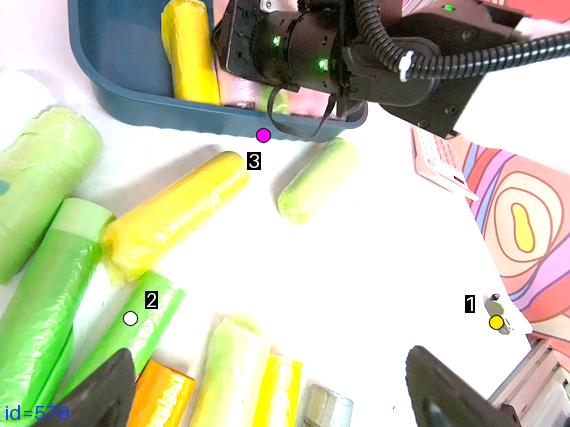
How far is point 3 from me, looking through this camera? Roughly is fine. 36 centimeters
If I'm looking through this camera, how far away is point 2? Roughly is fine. 21 centimeters
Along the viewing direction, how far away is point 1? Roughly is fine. 51 centimeters
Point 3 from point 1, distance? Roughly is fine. 50 centimeters
